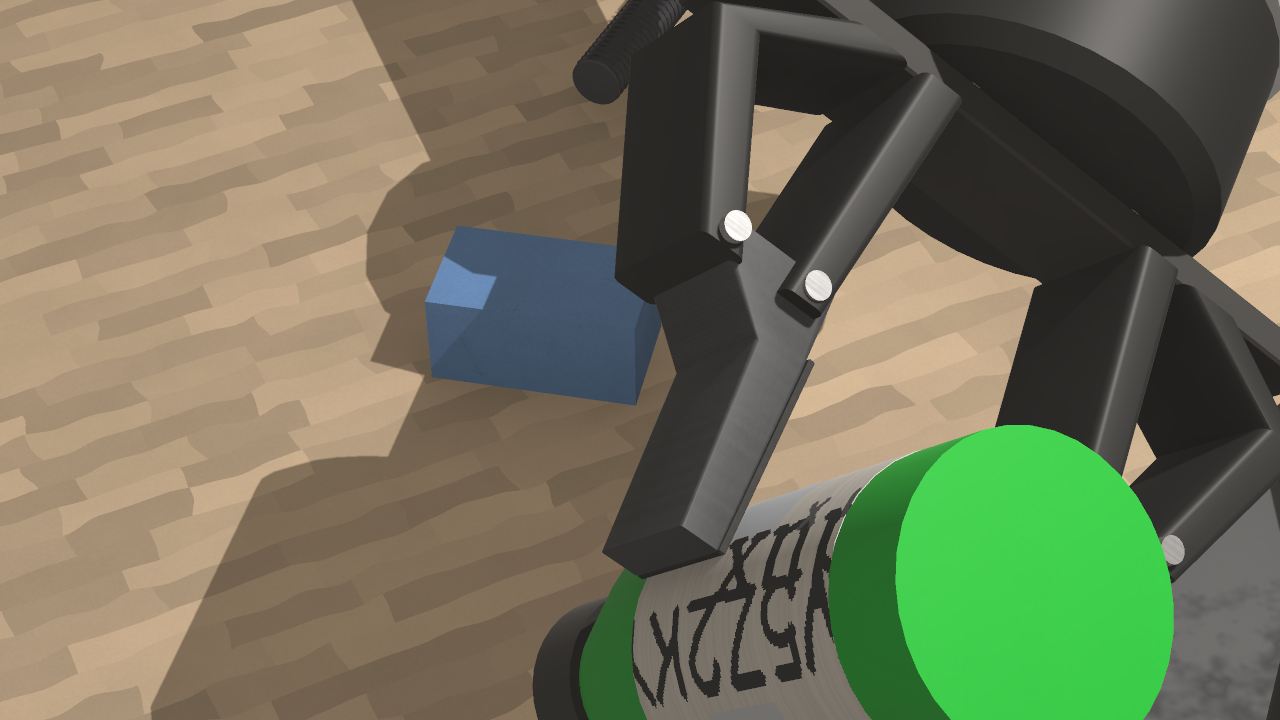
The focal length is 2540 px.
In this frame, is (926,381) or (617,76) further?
(617,76)

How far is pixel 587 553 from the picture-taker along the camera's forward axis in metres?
0.62

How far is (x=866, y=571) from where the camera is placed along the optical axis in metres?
0.31

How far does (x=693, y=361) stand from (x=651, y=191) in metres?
0.03

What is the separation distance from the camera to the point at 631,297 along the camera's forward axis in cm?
65.2

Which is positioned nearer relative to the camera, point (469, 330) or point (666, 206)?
point (666, 206)

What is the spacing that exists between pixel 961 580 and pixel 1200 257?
1.346 ft

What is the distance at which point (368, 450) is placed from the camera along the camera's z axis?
0.65 meters

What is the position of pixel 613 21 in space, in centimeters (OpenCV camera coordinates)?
(-0.8, -10.1, 75.4)

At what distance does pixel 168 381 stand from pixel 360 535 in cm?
7.9

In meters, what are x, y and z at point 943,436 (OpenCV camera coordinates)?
(0.078, 0.020, 0.651)

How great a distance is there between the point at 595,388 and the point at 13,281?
0.556 feet

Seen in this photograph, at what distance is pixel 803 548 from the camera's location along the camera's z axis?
1.080 feet

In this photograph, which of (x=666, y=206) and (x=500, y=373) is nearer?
(x=666, y=206)

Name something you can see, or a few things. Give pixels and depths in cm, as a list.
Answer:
- block (538, 317): 64.7 cm

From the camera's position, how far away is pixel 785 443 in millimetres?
650

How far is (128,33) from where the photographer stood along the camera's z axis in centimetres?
78.9

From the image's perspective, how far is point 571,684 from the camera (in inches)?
15.55
